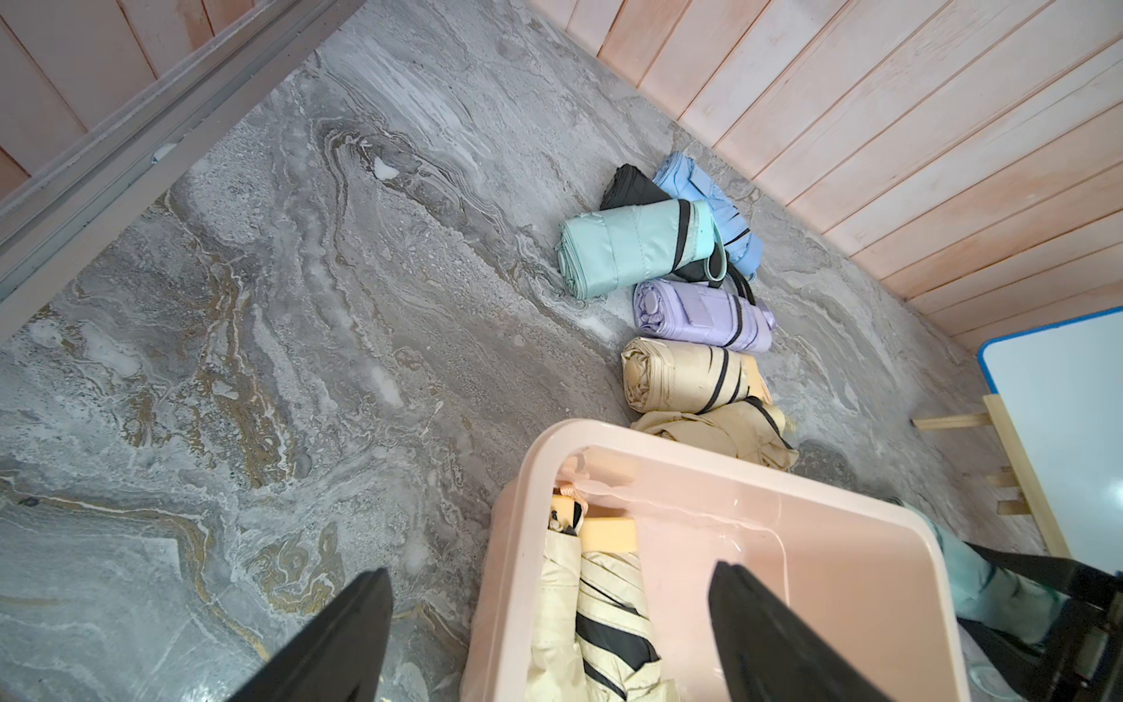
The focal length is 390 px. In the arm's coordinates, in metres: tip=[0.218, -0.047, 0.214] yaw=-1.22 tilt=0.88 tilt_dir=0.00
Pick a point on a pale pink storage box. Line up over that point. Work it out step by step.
Pale pink storage box: at (729, 474)
Spot straight below the gripper: (438, 534)
Error right in the picture ≈ 0.127 m
Error up in the picture ≈ 0.031 m
Picture right, in the arm's axes = (cos(yaw), sin(yaw)) = (cos(-1.22), sin(-1.22)) = (0.344, -0.939)
Picture up, in the arm's axes = (-sin(yaw), cos(yaw)) = (0.939, 0.344)
Move = error right * picture right + error up * picture up = 0.127 * (0.344, -0.939) + 0.031 * (0.939, 0.344) = (0.073, -0.109) m
New position = tip + move = (0.218, -0.047) + (0.073, -0.109) = (0.291, -0.156) m
Length of the move = sqrt(0.073^2 + (-0.109)^2) = 0.131 m
Lined up already (within 0.02 m)? 0.131 >= 0.02, so no
